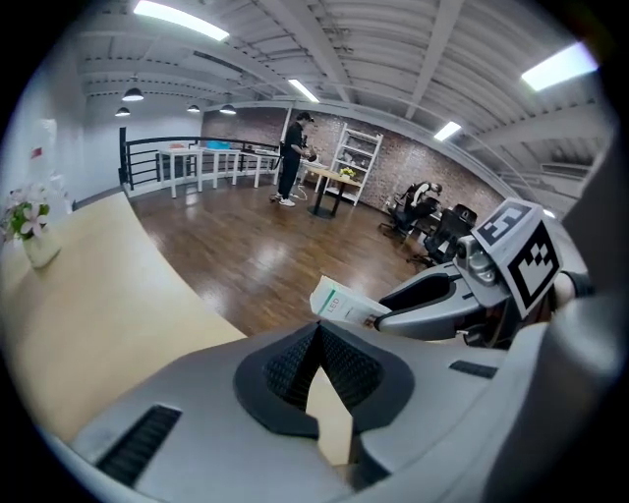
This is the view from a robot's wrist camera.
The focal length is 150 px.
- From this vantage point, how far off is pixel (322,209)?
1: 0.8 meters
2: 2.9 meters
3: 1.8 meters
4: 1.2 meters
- 2
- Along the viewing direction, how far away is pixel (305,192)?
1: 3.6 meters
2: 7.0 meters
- 1
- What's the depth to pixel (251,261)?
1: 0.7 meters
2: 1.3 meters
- 2
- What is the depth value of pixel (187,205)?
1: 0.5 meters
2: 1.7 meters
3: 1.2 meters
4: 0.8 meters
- 2
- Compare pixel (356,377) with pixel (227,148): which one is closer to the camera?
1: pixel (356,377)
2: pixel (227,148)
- 1
